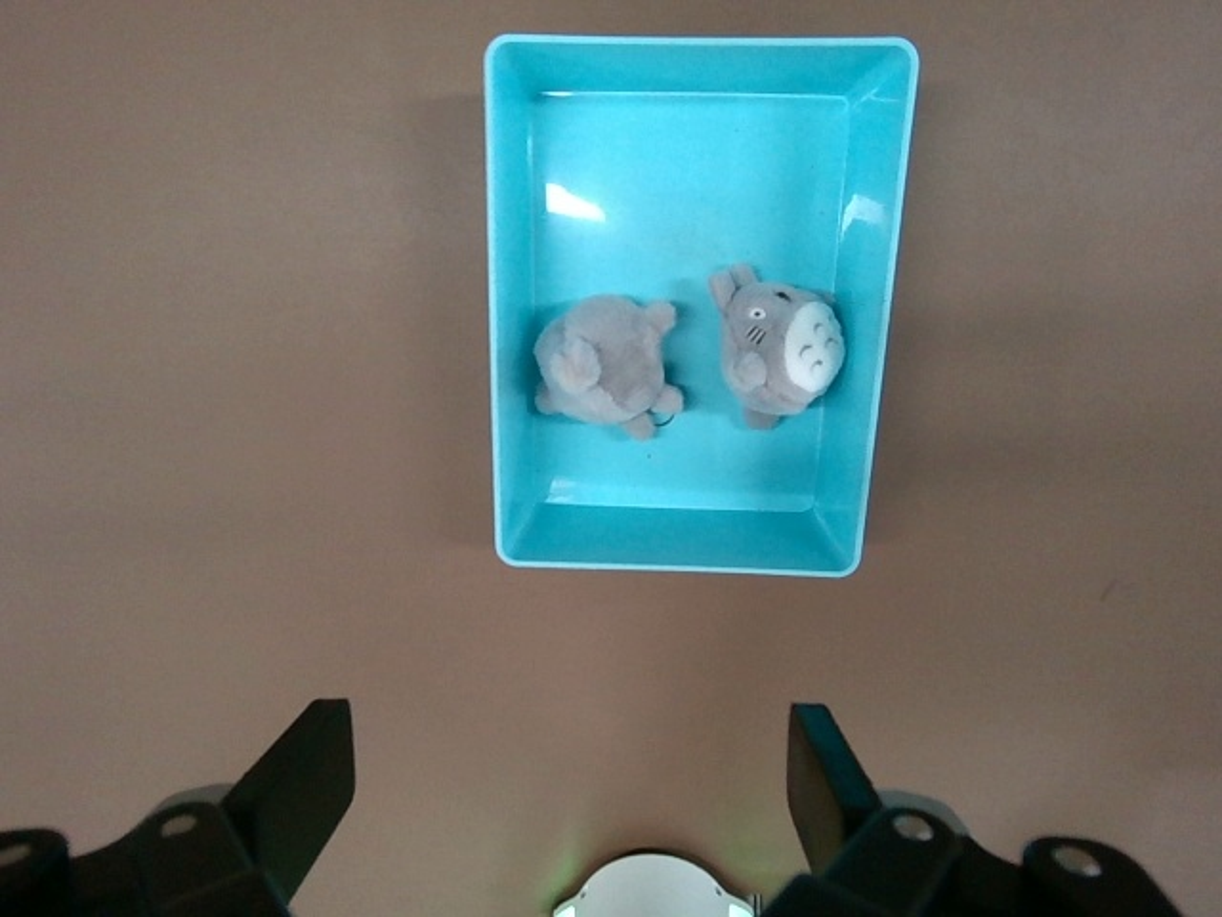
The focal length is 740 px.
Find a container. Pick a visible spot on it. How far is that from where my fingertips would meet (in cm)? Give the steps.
Where the fingertips would meet: pixel (570, 746), depth ≈ 16.4 cm
Container: pixel (518, 287), depth ≈ 50.7 cm
Ahead = object depth - fingertip depth = 50.7 - 16.4 = 34.3 cm
Right of the fingertips ≈ -5.7 cm
Down from the fingertips ≈ -18.5 cm
Total distance = sqrt(ahead^2 + right^2 + down^2) = sqrt(34.3^2 + (-5.7)^2 + (-18.5)^2) = 39.4 cm
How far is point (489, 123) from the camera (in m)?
0.425
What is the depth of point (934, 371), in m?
0.552
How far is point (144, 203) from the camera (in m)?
0.540
